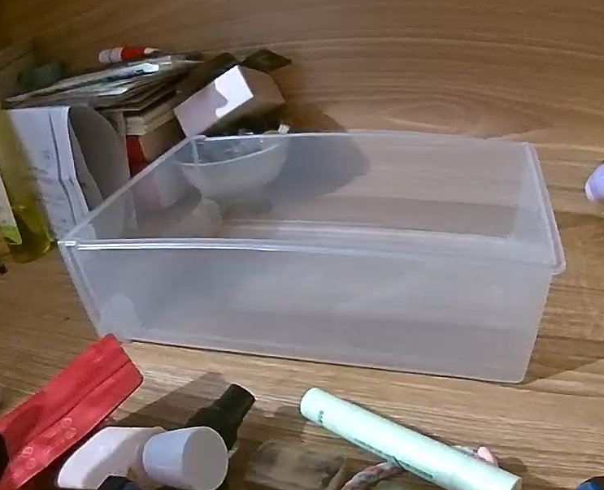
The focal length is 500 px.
the spot at pixel (209,38)-the spot at pixel (78,331) closer to camera ... spot at pixel (78,331)
real distance the spot at pixel (506,310) to the spot at pixel (218,318) (centimetres) ... 14.7
the spot at pixel (189,25) / the spot at pixel (501,171) distance (centimetres) ... 33.0
the spot at pixel (501,171) range from camera (centimetres) ... 32.7
